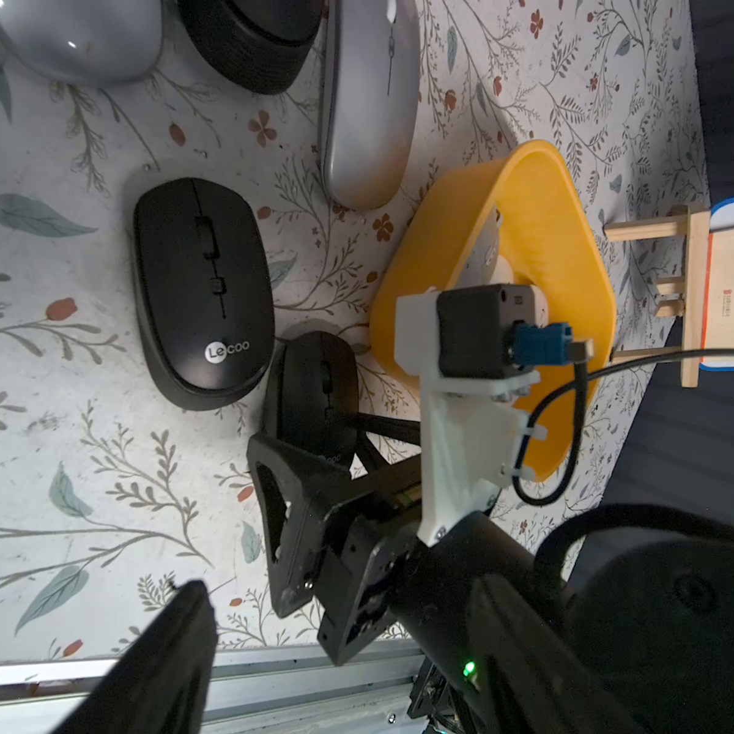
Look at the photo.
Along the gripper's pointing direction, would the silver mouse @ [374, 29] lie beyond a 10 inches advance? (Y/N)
N

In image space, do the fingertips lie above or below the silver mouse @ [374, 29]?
In the 2D image, the fingertips are below the silver mouse @ [374, 29].

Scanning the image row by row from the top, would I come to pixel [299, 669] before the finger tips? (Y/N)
N.

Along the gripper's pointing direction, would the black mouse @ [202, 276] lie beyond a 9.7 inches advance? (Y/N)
N

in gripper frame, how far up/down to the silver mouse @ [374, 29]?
Shift 5.3 inches up.

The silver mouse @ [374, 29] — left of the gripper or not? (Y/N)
N

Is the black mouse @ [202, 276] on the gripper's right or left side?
From what I can see, left.

